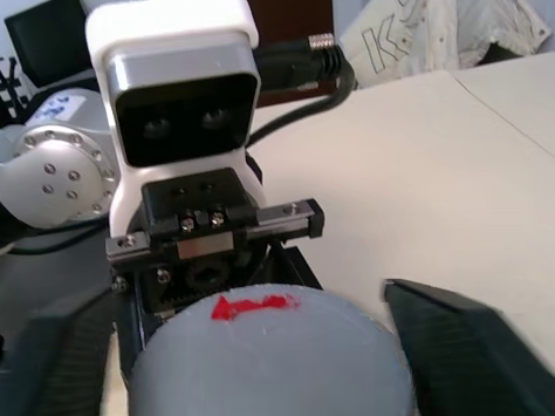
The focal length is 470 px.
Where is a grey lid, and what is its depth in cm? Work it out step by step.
Location: (273, 415)
Edge pixels: (130, 410), (412, 410)
Size in pixels = 412 - 130 = 282 px
Actual size ≈ 4.5 cm
Distance = focal length × actual size / size in pixels = 470 × 4.5 / 282 = 7.5 cm
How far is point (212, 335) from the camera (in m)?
0.085
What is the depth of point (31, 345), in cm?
7.0
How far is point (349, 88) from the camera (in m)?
0.165
